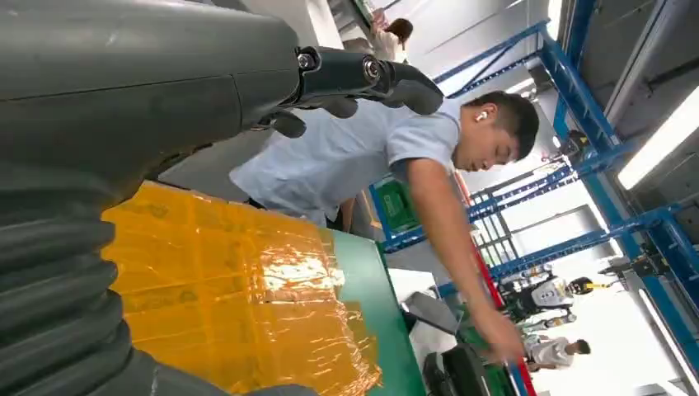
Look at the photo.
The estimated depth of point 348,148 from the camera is 862 millimeters.
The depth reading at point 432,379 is 889 millimeters.
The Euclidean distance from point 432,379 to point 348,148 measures 617 millimeters.
